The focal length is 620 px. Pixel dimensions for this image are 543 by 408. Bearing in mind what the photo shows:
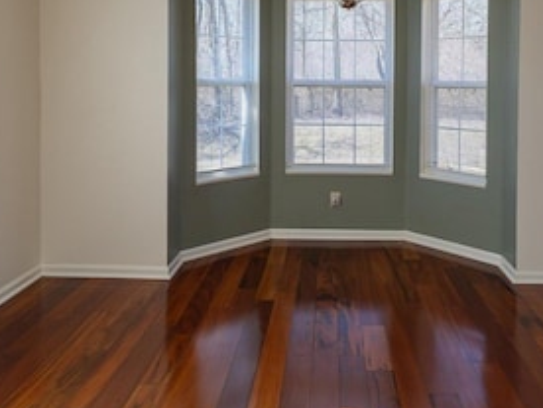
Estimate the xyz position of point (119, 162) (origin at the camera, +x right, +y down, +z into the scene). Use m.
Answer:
(-1.02, -0.30, 4.25)

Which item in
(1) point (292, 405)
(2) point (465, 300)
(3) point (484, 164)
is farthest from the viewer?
(3) point (484, 164)

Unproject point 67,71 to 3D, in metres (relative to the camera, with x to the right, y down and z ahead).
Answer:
(-1.36, -0.90, 4.17)

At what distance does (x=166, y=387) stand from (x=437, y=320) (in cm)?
154

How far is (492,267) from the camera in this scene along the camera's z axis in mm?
4454

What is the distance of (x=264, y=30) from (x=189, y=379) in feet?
10.0

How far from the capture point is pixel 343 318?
352 cm

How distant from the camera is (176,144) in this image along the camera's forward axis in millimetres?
4343

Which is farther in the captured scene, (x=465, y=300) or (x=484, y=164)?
(x=484, y=164)

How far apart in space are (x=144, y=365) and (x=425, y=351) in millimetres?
1341

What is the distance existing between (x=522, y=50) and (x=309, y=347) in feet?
7.84

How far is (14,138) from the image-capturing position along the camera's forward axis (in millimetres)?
3926

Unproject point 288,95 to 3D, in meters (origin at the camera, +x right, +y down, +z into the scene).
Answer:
(0.15, -0.92, 5.12)

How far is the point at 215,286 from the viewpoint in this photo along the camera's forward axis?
13.6 feet

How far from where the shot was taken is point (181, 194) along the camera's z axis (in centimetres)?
456

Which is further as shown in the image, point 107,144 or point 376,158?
point 376,158

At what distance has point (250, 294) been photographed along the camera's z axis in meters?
3.95

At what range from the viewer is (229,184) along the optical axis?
4.94 meters

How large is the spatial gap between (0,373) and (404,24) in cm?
375

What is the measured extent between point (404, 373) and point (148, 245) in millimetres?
2117

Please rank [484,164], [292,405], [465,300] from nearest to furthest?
[292,405] < [465,300] < [484,164]

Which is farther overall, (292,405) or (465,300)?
(465,300)

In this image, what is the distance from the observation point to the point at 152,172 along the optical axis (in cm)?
424
